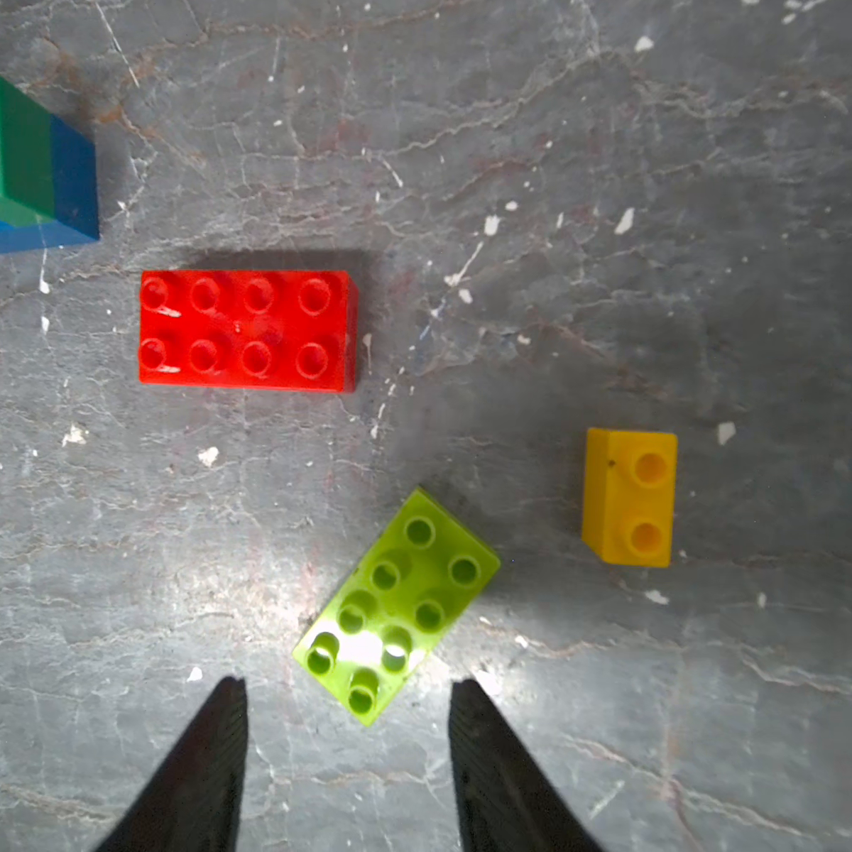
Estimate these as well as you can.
Question: A vertical partition drawn in the image halfway between the lime green studded plastic brick at (x=429, y=566) and the small yellow two-stud brick at (x=632, y=459) splits the picture in two. Which part holds the lime green studded plastic brick at (x=429, y=566): right or left?
Answer: Left.

Question: In a mirror-image copy of this picture, where would the small yellow two-stud brick at (x=632, y=459) be relative to the lime green studded plastic brick at (x=429, y=566): right or left?
Answer: Left.

